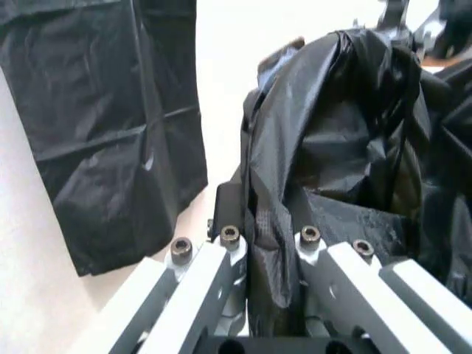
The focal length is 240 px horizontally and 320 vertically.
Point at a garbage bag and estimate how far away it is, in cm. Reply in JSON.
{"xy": [99, 71], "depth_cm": 29.0}
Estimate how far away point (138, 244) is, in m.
0.333
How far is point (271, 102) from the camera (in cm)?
11.8
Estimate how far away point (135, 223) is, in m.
0.325
